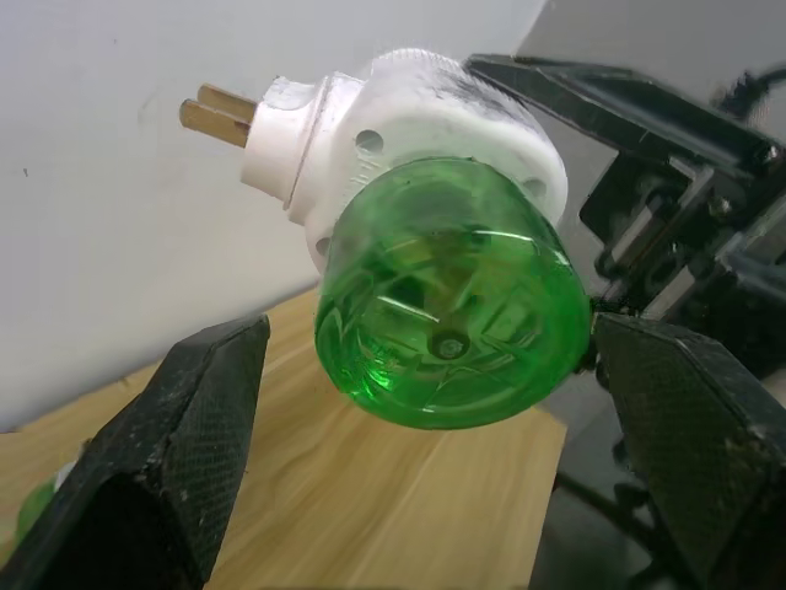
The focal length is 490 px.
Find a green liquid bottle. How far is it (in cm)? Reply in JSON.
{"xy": [455, 312], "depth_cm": 8.7}
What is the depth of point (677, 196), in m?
0.126
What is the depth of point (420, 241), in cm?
8.1
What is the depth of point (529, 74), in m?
0.114
